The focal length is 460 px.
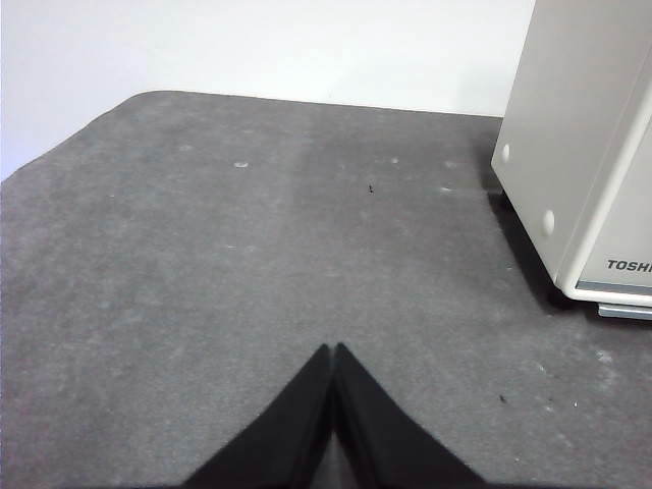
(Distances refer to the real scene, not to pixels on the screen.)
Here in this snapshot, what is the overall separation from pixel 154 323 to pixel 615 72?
311 mm

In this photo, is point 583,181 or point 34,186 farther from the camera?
point 34,186

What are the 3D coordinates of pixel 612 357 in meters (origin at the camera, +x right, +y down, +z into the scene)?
(0.179, 0.072, 0.298)

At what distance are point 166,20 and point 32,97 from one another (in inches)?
10.21

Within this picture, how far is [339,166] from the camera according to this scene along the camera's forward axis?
1.721 ft

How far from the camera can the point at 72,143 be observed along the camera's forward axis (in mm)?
534

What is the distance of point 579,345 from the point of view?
305 mm

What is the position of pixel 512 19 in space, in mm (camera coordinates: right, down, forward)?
(247, -311, 640)

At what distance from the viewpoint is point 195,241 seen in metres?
0.379

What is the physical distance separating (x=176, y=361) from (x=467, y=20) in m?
0.598

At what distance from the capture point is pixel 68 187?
1.458 feet

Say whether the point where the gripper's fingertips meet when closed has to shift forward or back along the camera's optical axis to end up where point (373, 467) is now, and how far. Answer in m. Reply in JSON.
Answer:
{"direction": "back", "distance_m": 0.054}

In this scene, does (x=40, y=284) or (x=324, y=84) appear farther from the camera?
(x=324, y=84)

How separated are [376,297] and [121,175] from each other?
0.303 m

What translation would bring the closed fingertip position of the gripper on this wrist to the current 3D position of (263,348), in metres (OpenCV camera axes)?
(-0.044, 0.035, 0.162)

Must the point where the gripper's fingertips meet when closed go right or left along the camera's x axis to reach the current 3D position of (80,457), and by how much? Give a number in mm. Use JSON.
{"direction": "left", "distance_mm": 121}

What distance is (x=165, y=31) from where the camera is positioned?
0.669m

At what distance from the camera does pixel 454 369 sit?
0.923ft

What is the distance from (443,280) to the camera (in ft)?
1.164

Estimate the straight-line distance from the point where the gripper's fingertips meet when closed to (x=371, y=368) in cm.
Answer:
16.3

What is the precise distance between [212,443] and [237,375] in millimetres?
44

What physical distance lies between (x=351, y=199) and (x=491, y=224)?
5.29 inches

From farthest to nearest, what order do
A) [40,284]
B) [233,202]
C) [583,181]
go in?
1. [233,202]
2. [40,284]
3. [583,181]

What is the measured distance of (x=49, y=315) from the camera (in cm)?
30.0

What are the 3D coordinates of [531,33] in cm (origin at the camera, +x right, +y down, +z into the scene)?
(16.4, -17.7, 38.7)

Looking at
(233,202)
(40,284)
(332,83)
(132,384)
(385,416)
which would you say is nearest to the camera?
(385,416)

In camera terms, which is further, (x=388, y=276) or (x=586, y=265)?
(x=388, y=276)
